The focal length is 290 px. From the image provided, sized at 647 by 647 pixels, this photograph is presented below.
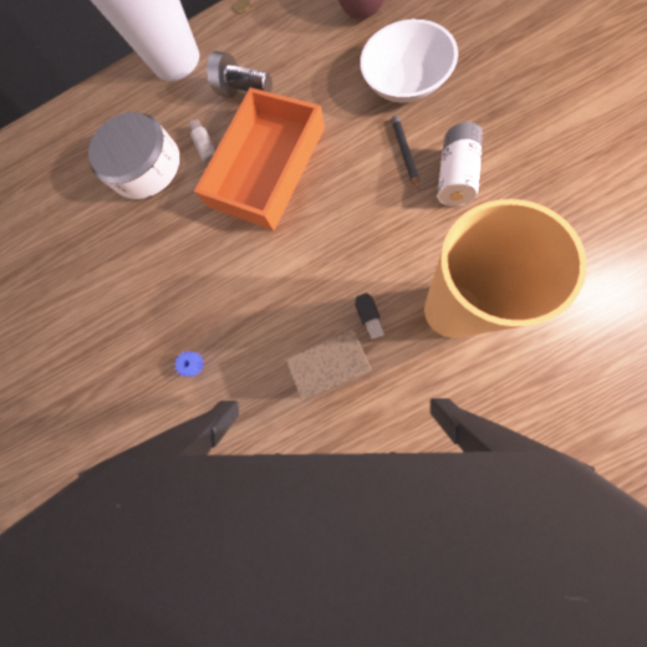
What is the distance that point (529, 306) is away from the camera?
0.176 metres

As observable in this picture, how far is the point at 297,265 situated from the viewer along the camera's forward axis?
0.944 ft

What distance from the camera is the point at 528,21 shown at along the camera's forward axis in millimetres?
302

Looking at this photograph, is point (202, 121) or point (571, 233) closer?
point (571, 233)

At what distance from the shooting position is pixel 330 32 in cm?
33.9

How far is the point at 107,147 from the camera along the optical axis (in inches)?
12.13

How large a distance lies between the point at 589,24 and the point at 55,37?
2.582 ft

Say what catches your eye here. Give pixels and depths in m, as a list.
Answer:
- cup (504, 270): 0.204 m
- plug (368, 315): 0.254 m
- battery (460, 164): 0.247 m
- gear (189, 363): 0.273 m
- box (327, 365): 0.231 m
- pen (404, 151): 0.286 m

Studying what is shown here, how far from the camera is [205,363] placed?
0.283 meters

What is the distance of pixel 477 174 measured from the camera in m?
0.249

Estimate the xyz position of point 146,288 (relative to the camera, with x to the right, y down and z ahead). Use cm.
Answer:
(-18.4, -3.7, 30.9)

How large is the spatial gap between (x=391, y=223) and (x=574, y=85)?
226 millimetres

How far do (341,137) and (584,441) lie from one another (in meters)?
0.352

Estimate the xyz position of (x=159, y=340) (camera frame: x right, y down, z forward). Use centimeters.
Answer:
(-16.2, 1.6, 29.5)

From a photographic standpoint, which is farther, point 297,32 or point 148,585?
point 297,32

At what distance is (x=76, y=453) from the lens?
285 millimetres

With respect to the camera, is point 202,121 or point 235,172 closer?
point 235,172

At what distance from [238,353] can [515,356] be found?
0.244 meters
